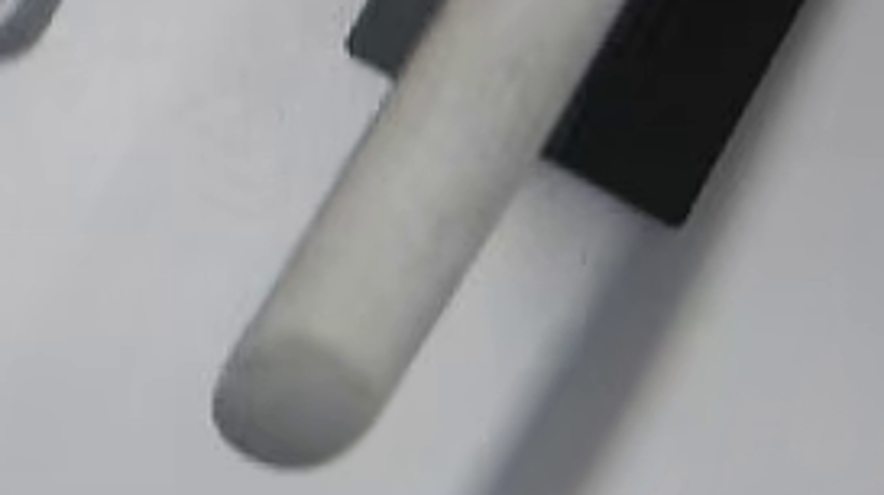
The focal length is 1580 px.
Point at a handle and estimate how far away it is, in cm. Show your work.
Pixel: (487, 88)
Edges: (415, 51), (548, 131)
Size in the image = sqrt((548 - 415)^2 + (131 - 51)^2) = 155 px
Physical size: about 1.8 cm
Distance from the camera = focal length * physical size / size in the image = 1580 * 1.8 / 155 = 18.3 cm
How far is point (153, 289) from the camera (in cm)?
32.2
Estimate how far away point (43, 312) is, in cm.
32.1
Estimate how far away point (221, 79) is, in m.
0.321
